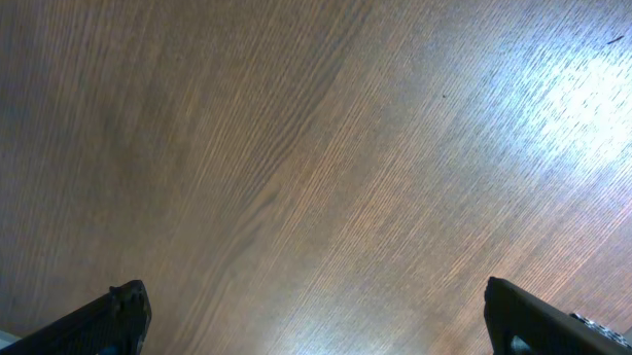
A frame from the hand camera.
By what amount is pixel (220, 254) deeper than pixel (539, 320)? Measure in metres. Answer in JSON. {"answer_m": 0.253}
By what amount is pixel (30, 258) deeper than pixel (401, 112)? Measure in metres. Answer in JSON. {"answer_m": 0.059}
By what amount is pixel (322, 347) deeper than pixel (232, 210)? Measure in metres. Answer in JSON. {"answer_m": 0.054}
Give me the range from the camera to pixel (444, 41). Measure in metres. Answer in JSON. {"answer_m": 0.253}
